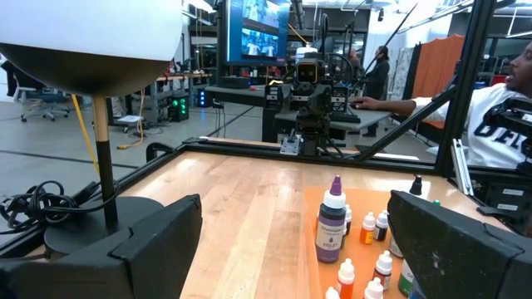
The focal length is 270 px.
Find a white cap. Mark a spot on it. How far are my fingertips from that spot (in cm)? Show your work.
Where the fingertips would meet: pixel (293, 199), depth ~ 11.0 cm
White cap: pixel (385, 257), depth ~ 31.7 cm
Ahead = object depth - fingertip depth = 31.7 - 11.0 = 20.7 cm
Right of the fingertips ~ 12.8 cm
Down from the fingertips ~ 10.6 cm
Straight-line distance = sqrt(ahead**2 + right**2 + down**2) = sqrt(20.7**2 + 12.8**2 + 10.6**2) = 26.5 cm
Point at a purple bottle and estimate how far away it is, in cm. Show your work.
Location: (331, 217)
Edge pixels: (326, 262), (337, 175)
Span in the image = sqrt((337 - 326)**2 + (262 - 175)**2) = 88 px
Real span ~ 11.8 cm
Distance from the camera = focal length * real span / span in the image = 270 * 11.8 / 88 = 36.2 cm
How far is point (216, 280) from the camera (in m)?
0.33
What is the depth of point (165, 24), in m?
0.30
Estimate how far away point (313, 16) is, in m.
4.17
